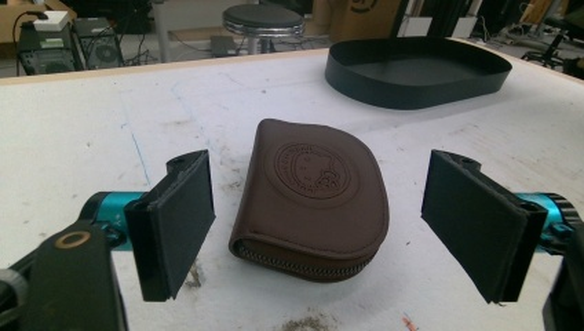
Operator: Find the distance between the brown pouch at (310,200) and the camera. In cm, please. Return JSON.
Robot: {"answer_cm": 16.8}
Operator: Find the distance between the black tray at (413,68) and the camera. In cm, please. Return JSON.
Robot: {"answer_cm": 46.5}
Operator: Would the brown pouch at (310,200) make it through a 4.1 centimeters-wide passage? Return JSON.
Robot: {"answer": false}
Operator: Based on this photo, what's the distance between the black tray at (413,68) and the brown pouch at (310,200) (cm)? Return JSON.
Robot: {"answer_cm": 38.7}
